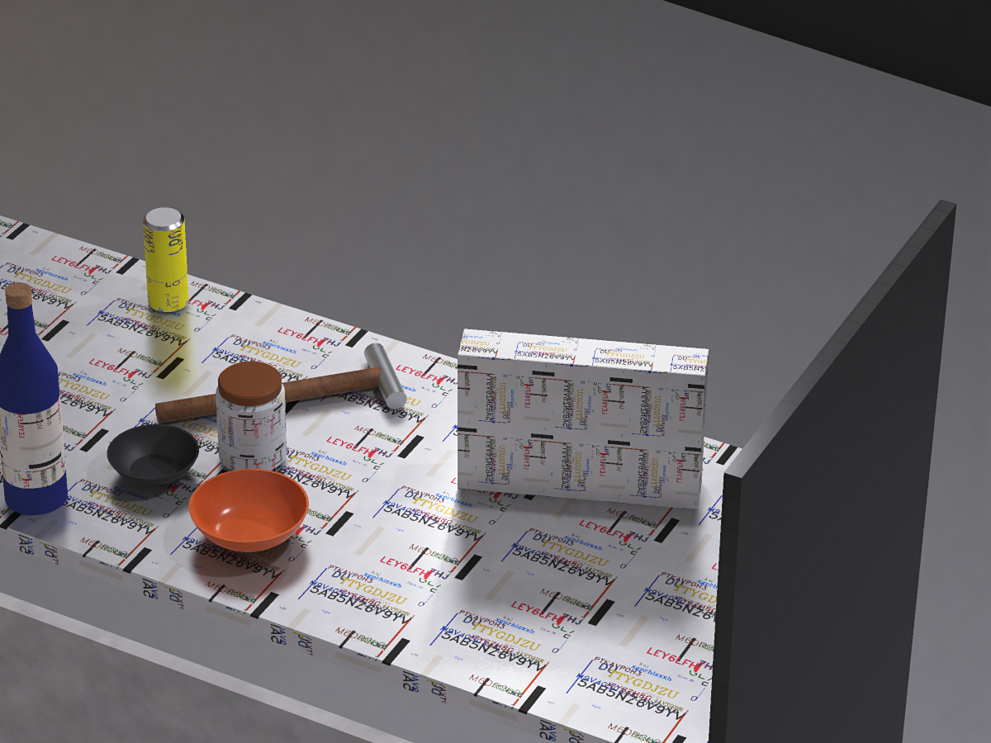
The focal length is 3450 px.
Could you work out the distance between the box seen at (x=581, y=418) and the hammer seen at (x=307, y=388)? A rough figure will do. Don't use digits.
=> Forty centimetres
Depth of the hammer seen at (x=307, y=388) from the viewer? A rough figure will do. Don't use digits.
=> Four hundred thirty-one centimetres
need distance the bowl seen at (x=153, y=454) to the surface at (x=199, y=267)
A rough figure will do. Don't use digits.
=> Two hundred six centimetres
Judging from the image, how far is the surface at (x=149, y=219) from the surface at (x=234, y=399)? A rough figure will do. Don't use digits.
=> Thirty-nine centimetres
